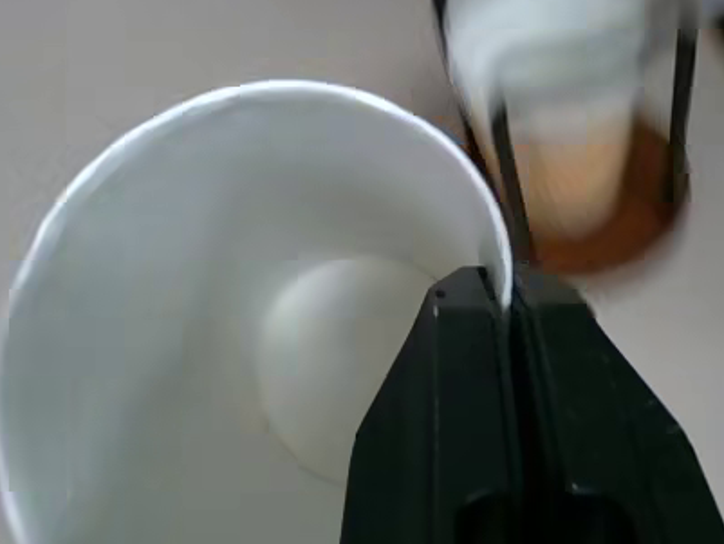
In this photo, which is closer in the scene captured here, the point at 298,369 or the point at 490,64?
the point at 298,369

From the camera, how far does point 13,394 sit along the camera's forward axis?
0.090 metres

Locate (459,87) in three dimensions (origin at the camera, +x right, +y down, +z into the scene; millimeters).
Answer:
(33, -63, 240)

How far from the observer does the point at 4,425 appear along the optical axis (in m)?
0.089

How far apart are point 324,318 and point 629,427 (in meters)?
0.098

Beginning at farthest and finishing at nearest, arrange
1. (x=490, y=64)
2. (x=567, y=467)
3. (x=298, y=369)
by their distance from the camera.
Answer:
(x=490, y=64) → (x=298, y=369) → (x=567, y=467)

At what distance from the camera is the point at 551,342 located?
7.1cm

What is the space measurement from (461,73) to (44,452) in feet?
0.602

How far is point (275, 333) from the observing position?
0.156 m

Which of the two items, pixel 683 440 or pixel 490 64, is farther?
pixel 490 64

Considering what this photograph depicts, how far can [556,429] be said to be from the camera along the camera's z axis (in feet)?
0.206

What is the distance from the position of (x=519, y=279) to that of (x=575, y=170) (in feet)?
0.565

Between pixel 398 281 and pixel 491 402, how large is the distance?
0.087 m

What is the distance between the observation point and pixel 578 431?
6.2 centimetres

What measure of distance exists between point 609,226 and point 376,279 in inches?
6.86

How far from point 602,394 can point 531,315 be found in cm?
1.2

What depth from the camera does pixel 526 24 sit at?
0.711 feet

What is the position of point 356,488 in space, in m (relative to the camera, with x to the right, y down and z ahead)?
(0.000, 0.019, 0.063)

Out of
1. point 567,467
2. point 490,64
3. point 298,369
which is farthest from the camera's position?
point 490,64

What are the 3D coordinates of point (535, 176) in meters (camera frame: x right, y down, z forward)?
(0.061, -0.034, 0.245)

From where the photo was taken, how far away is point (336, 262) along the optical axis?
0.508 feet

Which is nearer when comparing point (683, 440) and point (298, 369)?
point (683, 440)

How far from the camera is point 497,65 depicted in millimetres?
220
